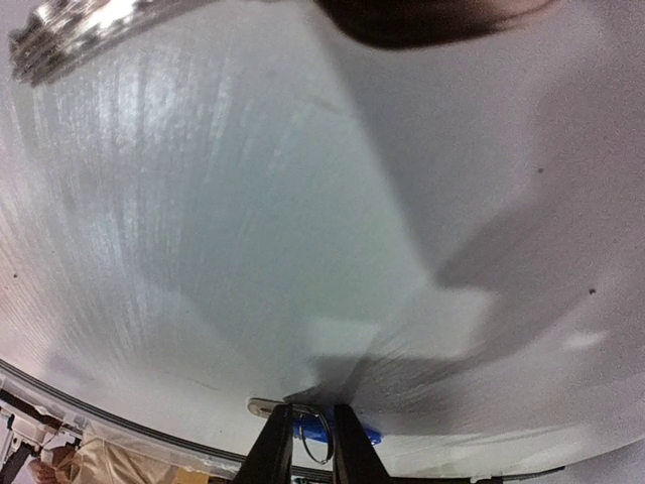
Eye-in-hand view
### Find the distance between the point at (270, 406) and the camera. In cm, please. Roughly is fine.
around 10 cm

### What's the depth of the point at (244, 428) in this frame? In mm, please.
around 135 mm

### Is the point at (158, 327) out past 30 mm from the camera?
yes

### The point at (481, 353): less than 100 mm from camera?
yes

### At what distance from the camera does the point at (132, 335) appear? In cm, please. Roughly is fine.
around 7 cm

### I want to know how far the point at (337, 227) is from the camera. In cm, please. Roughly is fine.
around 4 cm

